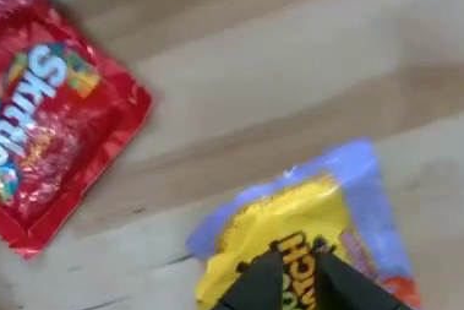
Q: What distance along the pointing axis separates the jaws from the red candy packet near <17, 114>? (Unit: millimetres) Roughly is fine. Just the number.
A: 51
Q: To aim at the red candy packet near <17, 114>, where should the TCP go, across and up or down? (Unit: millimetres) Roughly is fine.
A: 102 left, 36 up
